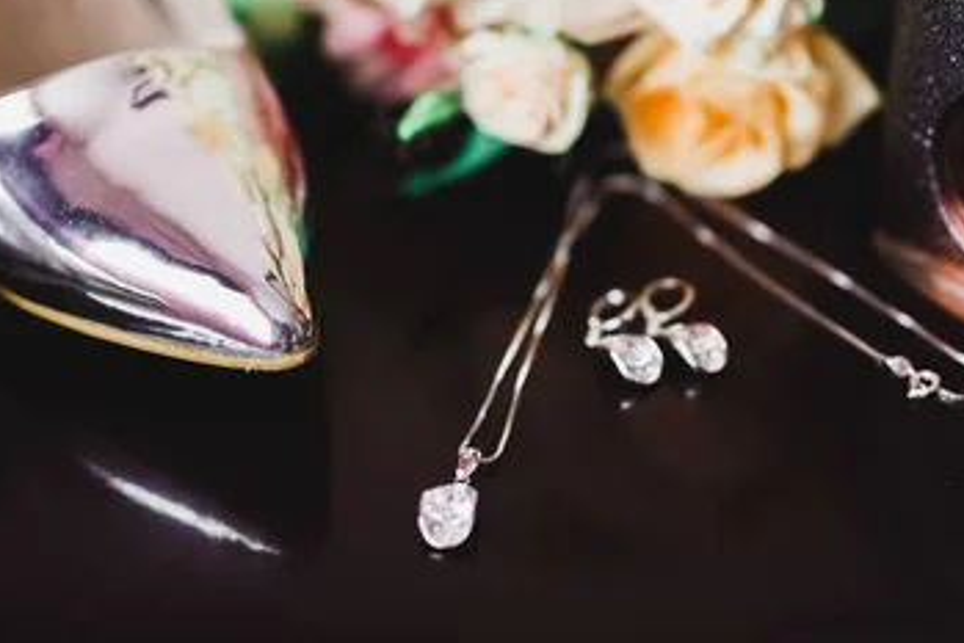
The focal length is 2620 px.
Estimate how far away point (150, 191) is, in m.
0.546
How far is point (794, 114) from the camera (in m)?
0.584
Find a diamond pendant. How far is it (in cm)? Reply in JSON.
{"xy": [451, 506], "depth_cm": 51.4}
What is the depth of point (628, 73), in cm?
60.1
